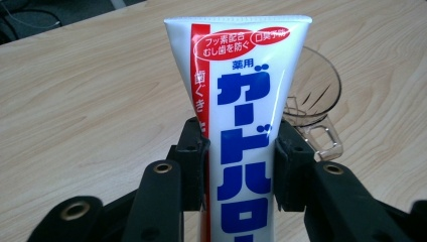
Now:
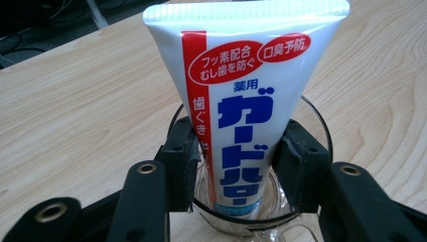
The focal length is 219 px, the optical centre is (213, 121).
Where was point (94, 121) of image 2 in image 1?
[146, 74]
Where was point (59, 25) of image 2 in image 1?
out of view
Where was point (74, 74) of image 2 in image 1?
[126, 36]
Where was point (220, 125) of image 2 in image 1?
moved
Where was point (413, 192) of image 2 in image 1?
[376, 145]
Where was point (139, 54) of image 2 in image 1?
hidden
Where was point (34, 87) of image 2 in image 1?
[94, 43]
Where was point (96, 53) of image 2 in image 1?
[143, 21]
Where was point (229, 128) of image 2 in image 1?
moved
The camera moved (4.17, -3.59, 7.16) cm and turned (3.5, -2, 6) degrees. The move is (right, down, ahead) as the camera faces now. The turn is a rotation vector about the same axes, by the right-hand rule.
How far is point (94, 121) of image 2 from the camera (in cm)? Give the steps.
Same point in image 1: (146, 74)
Lens distortion: small
Without the rotation = (146, 74) rotated by (-3.5, 2, -6) degrees = (151, 95)
Disparity in x = 151 − 94 = 57 px
Pixels from centre = 151 − 213 = -62 px
Depth = (focal length × move right − pixels from centre × move ahead) ÷ disparity = (219 × 4.17 − (-62) × 7.16) ÷ 57 = (913.23 − (-443.92)) ÷ 57 = 1357.15 ÷ 57 = 23.8 cm
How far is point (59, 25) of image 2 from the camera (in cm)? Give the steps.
Same point in image 1: out of view, so can't triangulate
Depth by eye ≈ 139.0 cm
